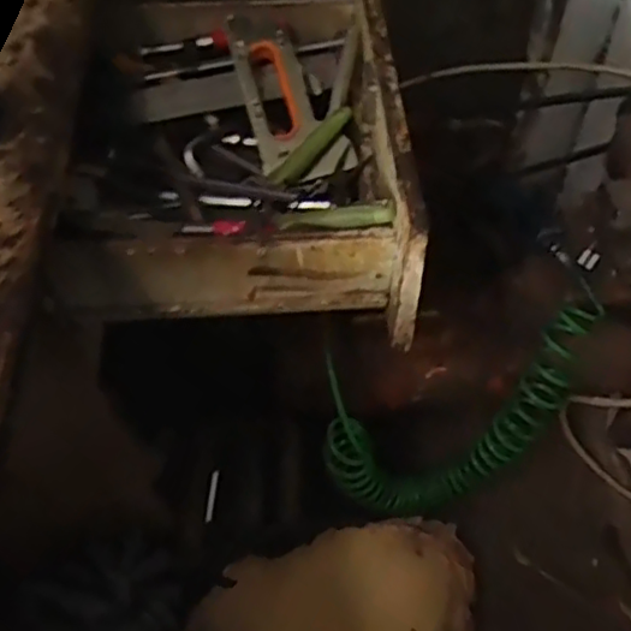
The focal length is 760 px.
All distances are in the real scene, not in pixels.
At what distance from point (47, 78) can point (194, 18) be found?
212 millimetres

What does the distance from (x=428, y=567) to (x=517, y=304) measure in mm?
351

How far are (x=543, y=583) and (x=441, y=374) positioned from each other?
0.327 meters

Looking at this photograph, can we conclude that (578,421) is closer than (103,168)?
No

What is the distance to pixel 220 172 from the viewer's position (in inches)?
26.65

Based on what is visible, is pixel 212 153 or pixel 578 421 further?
pixel 578 421

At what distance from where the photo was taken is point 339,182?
628mm

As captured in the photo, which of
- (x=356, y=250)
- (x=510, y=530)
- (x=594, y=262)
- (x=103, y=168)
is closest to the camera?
(x=356, y=250)

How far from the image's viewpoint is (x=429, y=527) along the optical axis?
0.990 meters

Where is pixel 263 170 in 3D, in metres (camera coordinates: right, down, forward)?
(-0.045, -0.126, 0.654)

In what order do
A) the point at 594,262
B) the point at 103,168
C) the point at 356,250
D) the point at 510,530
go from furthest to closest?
1. the point at 510,530
2. the point at 594,262
3. the point at 103,168
4. the point at 356,250

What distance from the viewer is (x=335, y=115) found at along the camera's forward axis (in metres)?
0.630

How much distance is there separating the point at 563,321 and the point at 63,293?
2.020ft

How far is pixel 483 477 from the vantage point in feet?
3.566

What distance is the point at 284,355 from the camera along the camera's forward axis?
3.098 ft

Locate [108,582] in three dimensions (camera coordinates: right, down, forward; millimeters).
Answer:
(-232, 299, 861)

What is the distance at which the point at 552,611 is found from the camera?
1.019 metres

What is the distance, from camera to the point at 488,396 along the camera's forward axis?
1.028 m

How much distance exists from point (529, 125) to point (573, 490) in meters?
0.532

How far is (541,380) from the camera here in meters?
0.959

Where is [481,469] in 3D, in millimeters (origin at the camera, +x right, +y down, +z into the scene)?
(226, 209, 1042)

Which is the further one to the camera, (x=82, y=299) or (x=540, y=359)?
(x=540, y=359)

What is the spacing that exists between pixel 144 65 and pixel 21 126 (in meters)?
0.237
